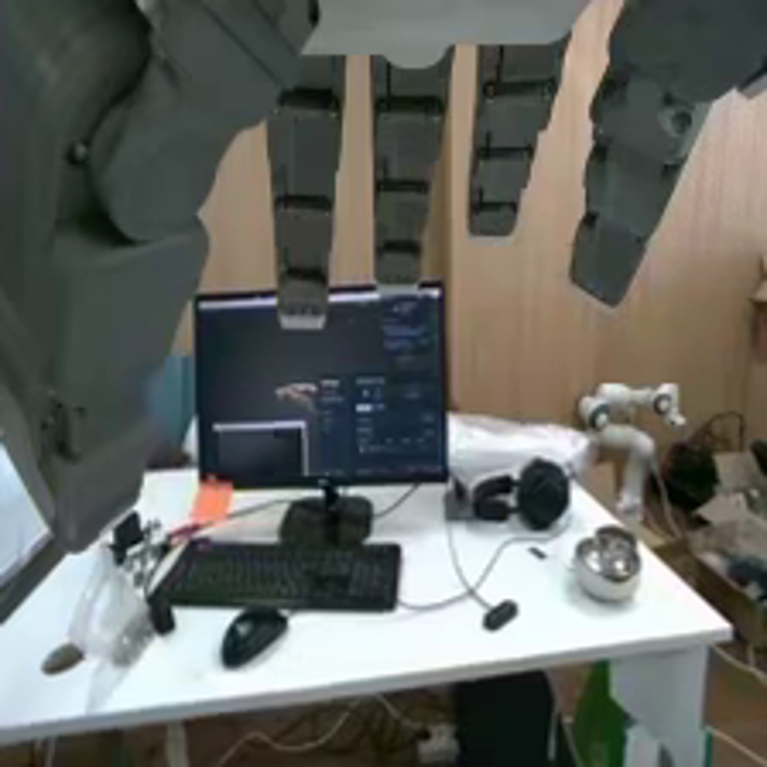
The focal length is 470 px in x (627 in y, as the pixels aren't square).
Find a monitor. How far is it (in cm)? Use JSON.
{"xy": [323, 392], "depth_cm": 100.8}
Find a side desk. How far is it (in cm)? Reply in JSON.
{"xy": [511, 638], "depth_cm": 73.7}
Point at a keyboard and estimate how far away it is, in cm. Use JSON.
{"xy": [285, 576], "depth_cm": 86.7}
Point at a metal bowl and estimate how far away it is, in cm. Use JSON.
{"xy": [607, 563], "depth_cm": 82.1}
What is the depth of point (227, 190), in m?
2.50
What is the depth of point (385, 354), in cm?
100.6
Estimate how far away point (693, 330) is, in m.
2.86
